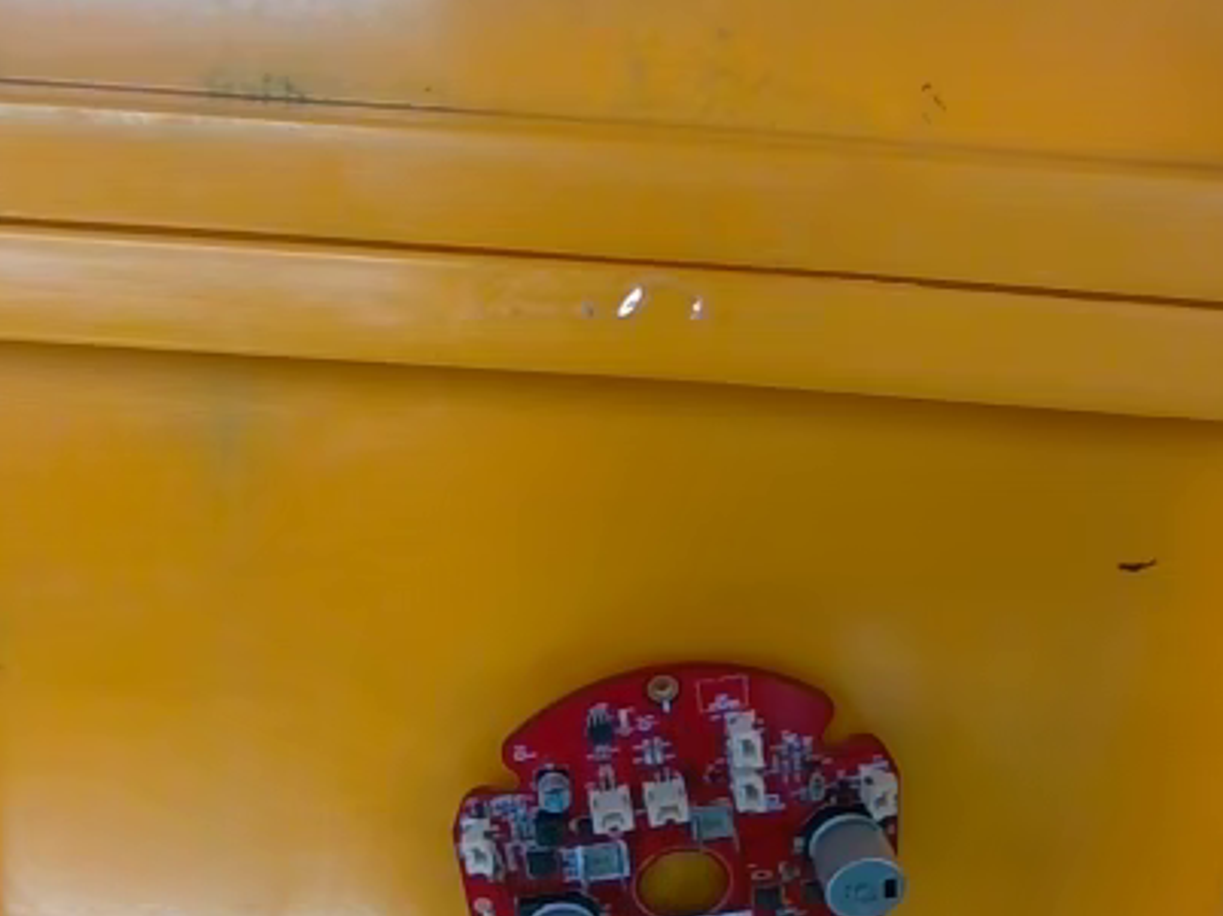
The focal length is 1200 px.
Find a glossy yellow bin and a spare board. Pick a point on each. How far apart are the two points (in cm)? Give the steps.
Glossy yellow bin: pixel (536, 217), depth ~ 15.7 cm
Spare board: pixel (679, 838), depth ~ 24.9 cm
Difference in the image plane ~ 10.6 cm
Depth difference = 24.9 - 15.7 = 9.2 cm
Distance = sqrt(difference in the image plane**2 + depth difference**2) = sqrt(10.6**2 + 9.2**2) = 14.0 cm
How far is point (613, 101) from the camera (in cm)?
21.3
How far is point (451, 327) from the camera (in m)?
0.16
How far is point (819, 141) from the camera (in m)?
0.21
